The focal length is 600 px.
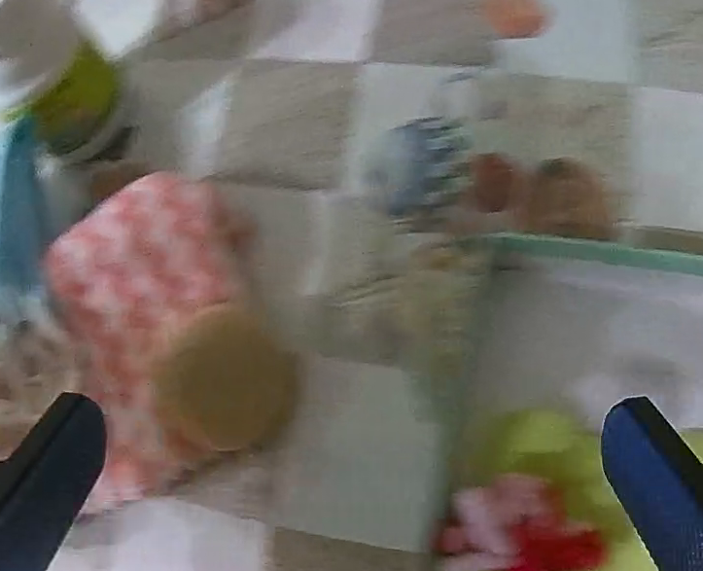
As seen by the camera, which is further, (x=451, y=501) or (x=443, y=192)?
(x=443, y=192)

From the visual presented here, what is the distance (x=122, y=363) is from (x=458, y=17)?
215mm

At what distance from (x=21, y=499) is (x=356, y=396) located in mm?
155

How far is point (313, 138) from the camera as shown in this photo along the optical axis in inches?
10.09

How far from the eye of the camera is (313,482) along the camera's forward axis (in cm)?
21.6

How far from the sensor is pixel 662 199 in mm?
223

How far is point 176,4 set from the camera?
0.966 ft

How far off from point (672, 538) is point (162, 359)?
159 mm

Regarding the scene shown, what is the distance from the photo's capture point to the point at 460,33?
0.851 feet

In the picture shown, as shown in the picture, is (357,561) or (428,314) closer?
(357,561)

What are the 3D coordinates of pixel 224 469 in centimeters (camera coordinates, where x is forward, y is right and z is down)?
(22.2, -4.9, 7.2)

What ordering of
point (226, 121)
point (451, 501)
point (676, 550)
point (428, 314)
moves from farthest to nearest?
1. point (226, 121)
2. point (428, 314)
3. point (451, 501)
4. point (676, 550)

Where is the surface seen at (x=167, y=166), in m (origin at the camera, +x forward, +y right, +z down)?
(0.264, -0.085, -0.054)

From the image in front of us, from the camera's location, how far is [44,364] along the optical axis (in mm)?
215

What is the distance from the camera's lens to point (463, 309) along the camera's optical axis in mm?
225

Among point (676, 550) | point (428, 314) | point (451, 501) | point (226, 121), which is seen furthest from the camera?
point (226, 121)

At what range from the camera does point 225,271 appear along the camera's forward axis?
8.62 inches

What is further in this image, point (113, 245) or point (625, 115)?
point (625, 115)

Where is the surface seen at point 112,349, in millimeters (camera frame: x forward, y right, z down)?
(215, -91, 26)

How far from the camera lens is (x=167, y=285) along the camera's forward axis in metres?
0.218

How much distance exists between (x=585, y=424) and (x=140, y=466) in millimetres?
160

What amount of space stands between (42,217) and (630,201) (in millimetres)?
243
